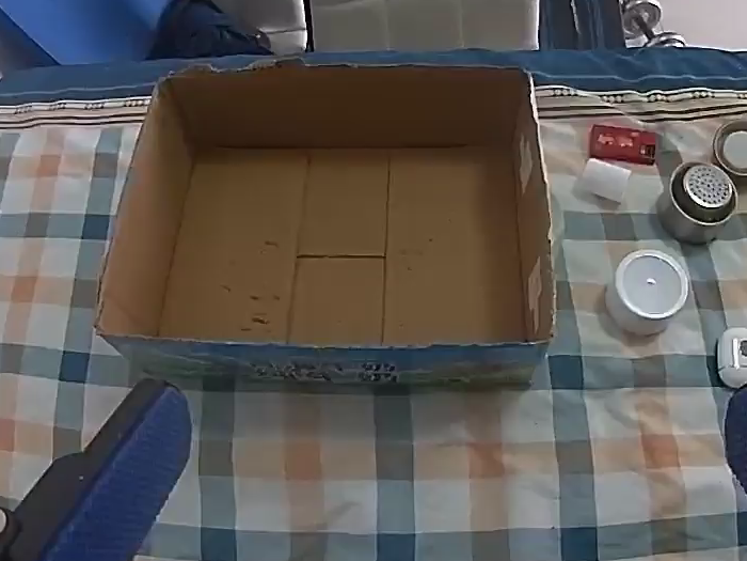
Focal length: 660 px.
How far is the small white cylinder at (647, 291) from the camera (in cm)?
56.6
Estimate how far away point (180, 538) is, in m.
0.435
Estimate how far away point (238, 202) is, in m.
0.604
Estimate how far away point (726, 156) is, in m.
0.628
